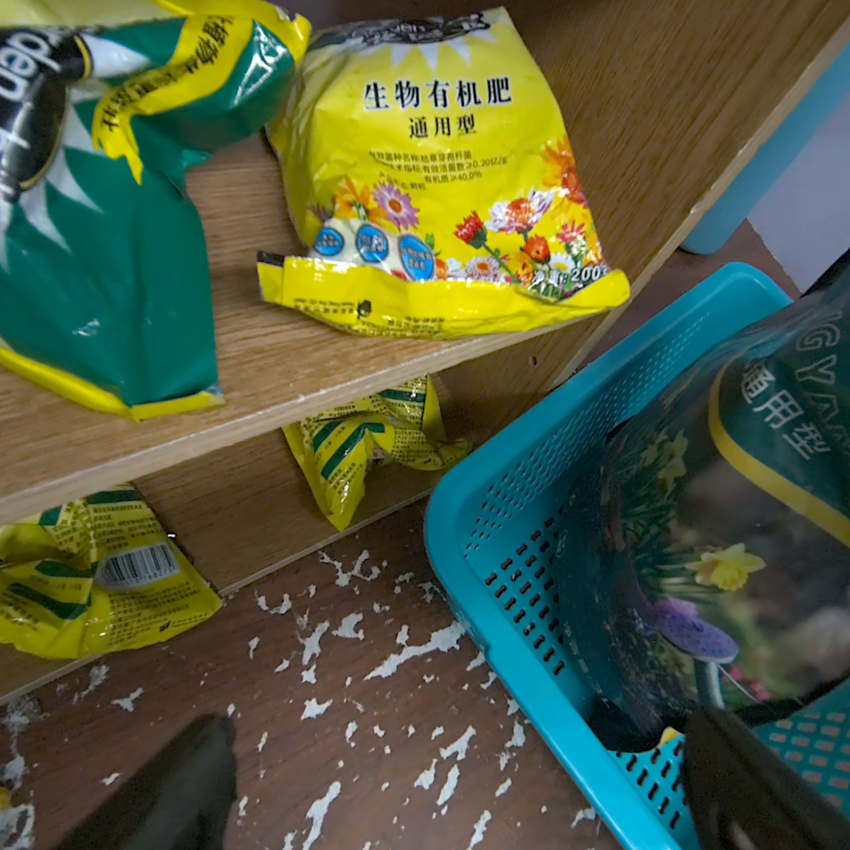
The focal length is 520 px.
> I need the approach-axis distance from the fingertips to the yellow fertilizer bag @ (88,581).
3.4 inches
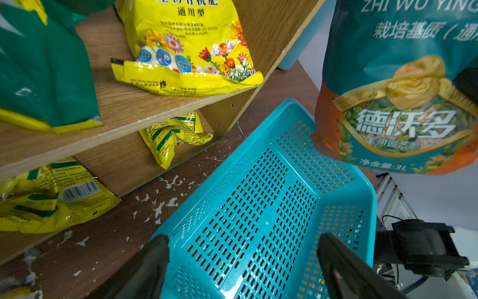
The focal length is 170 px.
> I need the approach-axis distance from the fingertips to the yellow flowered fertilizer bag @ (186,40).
3.5 inches
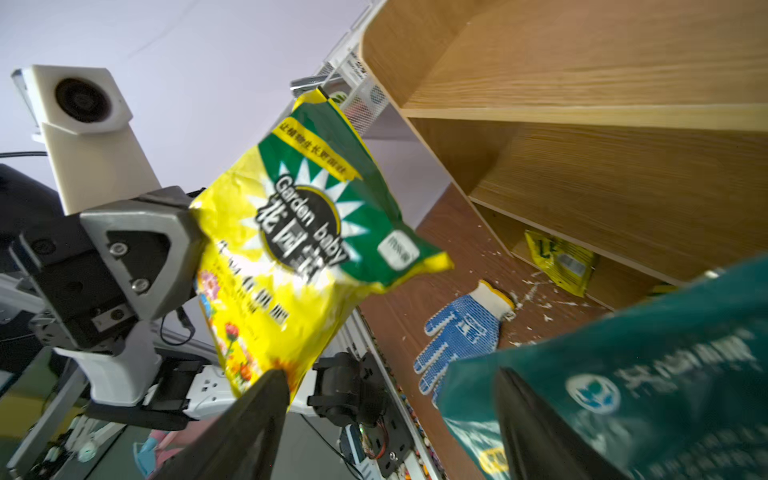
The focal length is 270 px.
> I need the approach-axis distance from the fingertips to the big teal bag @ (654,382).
0.3 inches
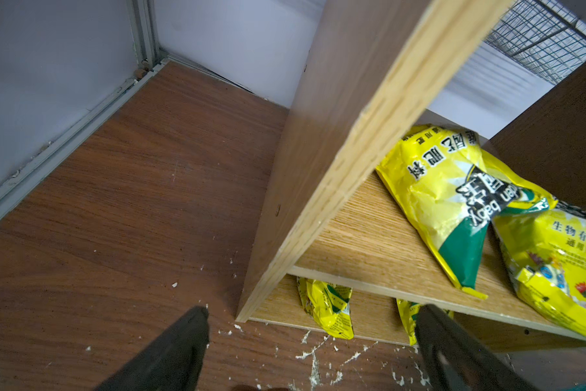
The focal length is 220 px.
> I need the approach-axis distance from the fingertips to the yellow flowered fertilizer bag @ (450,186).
3.0 inches
